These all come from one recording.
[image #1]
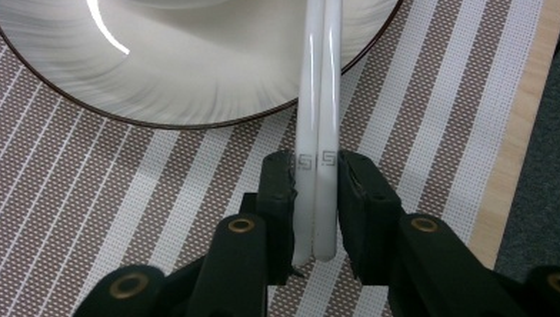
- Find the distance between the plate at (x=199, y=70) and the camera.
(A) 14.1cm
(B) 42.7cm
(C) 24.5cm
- A
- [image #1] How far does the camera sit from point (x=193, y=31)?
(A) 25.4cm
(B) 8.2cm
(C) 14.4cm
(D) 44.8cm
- C
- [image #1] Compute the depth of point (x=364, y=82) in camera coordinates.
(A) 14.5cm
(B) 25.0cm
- A
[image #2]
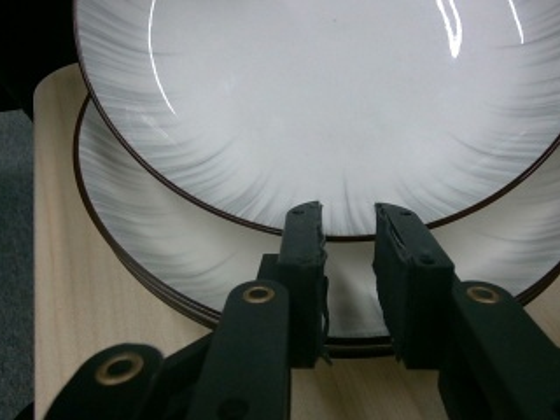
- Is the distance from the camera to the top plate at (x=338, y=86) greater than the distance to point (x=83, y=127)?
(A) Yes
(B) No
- A
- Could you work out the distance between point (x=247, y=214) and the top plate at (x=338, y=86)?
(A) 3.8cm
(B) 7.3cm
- B
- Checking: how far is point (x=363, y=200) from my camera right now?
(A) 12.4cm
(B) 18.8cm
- A
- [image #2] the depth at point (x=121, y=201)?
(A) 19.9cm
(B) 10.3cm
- B
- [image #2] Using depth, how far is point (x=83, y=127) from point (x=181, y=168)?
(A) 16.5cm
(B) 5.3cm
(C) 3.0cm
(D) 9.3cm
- C
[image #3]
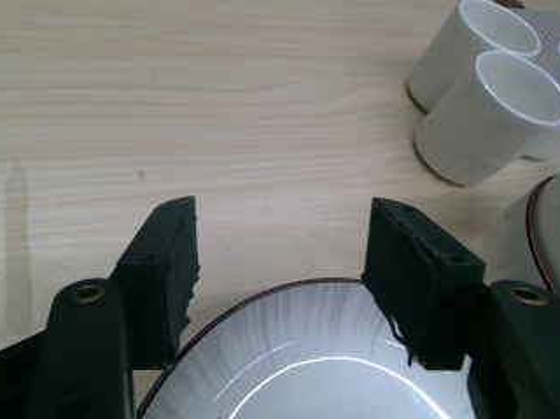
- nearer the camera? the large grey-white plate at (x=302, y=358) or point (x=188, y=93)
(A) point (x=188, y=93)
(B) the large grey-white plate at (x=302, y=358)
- B
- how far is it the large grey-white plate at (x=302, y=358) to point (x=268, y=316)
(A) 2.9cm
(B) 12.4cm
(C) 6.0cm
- A
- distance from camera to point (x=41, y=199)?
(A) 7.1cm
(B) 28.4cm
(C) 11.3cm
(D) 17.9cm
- D
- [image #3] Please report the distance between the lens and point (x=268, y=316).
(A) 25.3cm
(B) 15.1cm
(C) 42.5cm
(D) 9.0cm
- B
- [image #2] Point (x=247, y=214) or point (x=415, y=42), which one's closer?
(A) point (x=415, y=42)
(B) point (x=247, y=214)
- B
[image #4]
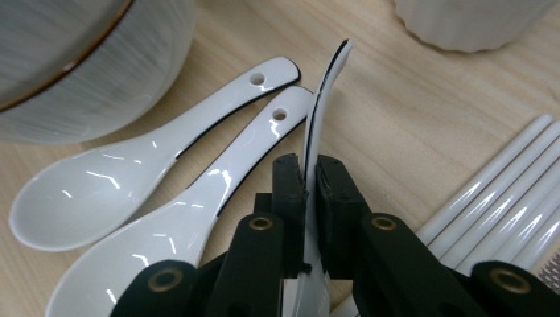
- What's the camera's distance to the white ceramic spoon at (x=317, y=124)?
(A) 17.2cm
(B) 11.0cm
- B
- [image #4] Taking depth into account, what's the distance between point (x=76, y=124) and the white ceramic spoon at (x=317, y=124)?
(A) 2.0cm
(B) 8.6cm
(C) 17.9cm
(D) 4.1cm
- B
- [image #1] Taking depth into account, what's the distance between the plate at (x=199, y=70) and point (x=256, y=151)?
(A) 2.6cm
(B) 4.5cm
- B
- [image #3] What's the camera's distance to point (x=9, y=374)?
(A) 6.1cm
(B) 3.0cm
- A
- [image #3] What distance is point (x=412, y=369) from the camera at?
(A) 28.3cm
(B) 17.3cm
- B
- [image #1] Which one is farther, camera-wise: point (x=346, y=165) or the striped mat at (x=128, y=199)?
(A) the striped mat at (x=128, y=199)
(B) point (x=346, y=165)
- A
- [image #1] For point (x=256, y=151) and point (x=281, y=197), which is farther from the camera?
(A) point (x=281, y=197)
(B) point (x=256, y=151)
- B
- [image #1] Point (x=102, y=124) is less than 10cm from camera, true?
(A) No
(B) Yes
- A
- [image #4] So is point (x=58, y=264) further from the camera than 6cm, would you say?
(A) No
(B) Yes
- B
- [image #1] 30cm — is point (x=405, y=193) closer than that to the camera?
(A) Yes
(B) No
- A
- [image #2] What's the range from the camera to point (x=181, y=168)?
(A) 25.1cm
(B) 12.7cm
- B
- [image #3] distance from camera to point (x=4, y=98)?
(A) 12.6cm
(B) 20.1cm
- B
